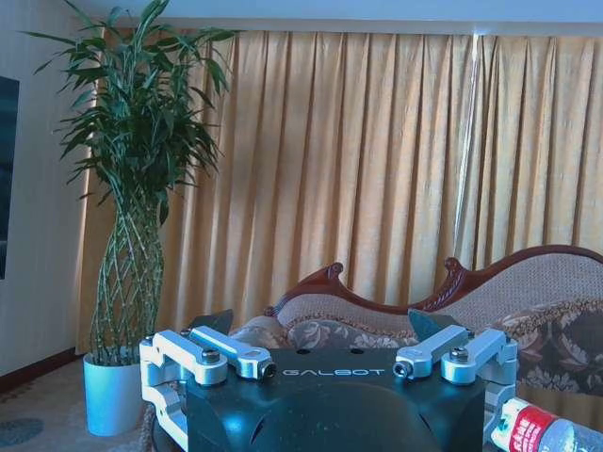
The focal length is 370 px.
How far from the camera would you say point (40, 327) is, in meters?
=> I'd say 2.29 m.
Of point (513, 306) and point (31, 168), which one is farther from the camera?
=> I think point (31, 168).
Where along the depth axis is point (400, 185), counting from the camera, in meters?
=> About 2.33 m from the camera.
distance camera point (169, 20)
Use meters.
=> 2.30 m from the camera.
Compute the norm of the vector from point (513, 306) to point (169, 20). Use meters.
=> I get 2.53 m.
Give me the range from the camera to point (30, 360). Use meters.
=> Somewhere near 2.24 m.
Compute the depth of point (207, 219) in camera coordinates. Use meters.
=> It's 2.50 m away.
